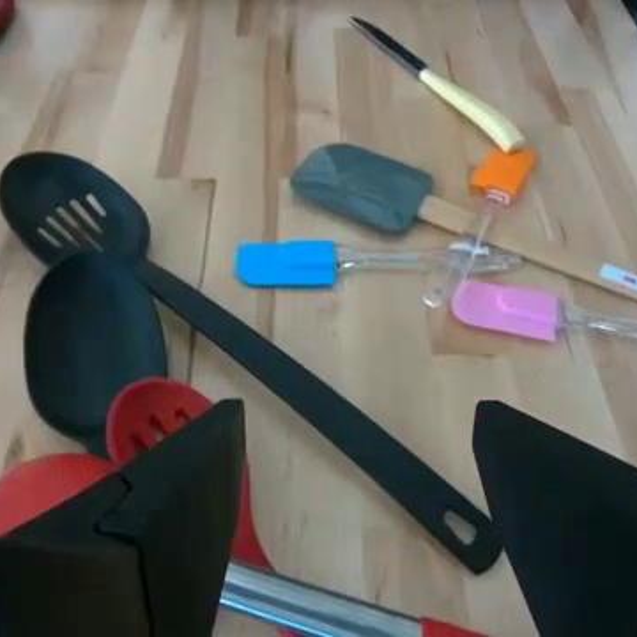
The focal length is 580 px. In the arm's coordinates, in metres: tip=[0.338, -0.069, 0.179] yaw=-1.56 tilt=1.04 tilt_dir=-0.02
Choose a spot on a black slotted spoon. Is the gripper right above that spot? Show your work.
Black slotted spoon: pixel (75, 202)
Going straight down, the gripper lands at: (324, 606)
Gap right in the picture ≈ -0.154 m
Gap up in the picture ≈ 0.235 m
Picture right, in the arm's axes = (cos(yaw), sin(yaw)) = (cos(-1.56), sin(-1.56)) = (0.011, -1.000)
Picture up, in the arm's axes = (-sin(yaw), cos(yaw)) = (1.000, 0.011)
Move = gap right × picture right + gap up × picture up = -0.154 × (0.011, -1.000) + 0.235 × (1.000, 0.011) = (0.233, 0.157) m
Target = tip + move = (0.338, -0.069) + (0.233, 0.157) = (0.571, 0.088) m
Distance to move = √(0.233² + 0.157²) = 0.281 m
Lined up (within 0.02 m)? 0.281 ≥ 0.02, so no
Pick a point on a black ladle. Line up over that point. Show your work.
Black ladle: pixel (92, 345)
Going straight down, the gripper lands at: (324, 606)
Gap right in the picture ≈ -0.117 m
Gap up in the picture ≈ 0.123 m
Picture right, in the arm's axes = (cos(yaw), sin(yaw)) = (cos(-1.56), sin(-1.56)) = (0.011, -1.000)
Picture up, in the arm's axes = (-sin(yaw), cos(yaw)) = (1.000, 0.011)
Move = gap right × picture right + gap up × picture up = -0.117 × (0.011, -1.000) + 0.123 × (1.000, 0.011) = (0.122, 0.118) m
Target = tip + move = (0.338, -0.069) + (0.122, 0.118) = (0.460, 0.049) m
Distance to move = √(0.122² + 0.118²) = 0.170 m
Already lined up (within 0.02 m)? 0.170 ≥ 0.02, so no
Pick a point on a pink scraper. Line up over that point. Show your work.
Pink scraper: pixel (506, 310)
Going straight down, the gripper lands at: (324, 606)
Gap right in the picture ≈ 0.108 m
Gap up in the picture ≈ 0.158 m
Picture right, in the arm's axes = (cos(yaw), sin(yaw)) = (cos(-1.56), sin(-1.56)) = (0.011, -1.000)
Picture up, in the arm's axes = (-sin(yaw), cos(yaw)) = (1.000, 0.011)
Move = gap right × picture right + gap up × picture up = 0.108 × (0.011, -1.000) + 0.158 × (1.000, 0.011) = (0.159, -0.106) m
Target = tip + move = (0.338, -0.069) + (0.159, -0.106) = (0.497, -0.175) m
Distance to move = √(0.159² + (-0.106)²) = 0.191 m
Already lined up (within 0.02 m)? 0.191 ≥ 0.02, so no
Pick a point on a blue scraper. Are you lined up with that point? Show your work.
Blue scraper: pixel (289, 262)
Going straight down, the gripper lands at: (324, 606)
Gap right in the picture ≈ -0.017 m
Gap up in the picture ≈ 0.192 m
Picture right, in the arm's axes = (cos(yaw), sin(yaw)) = (cos(-1.56), sin(-1.56)) = (0.011, -1.000)
Picture up, in the arm's axes = (-sin(yaw), cos(yaw)) = (1.000, 0.011)
Move = gap right × picture right + gap up × picture up = -0.017 × (0.011, -1.000) + 0.192 × (1.000, 0.011) = (0.192, 0.019) m
Target = tip + move = (0.338, -0.069) + (0.192, 0.019) = (0.530, -0.050) m
Distance to move = √(0.192² + 0.019²) = 0.193 m
Lined up (within 0.02 m)? 0.193 ≥ 0.02, so no
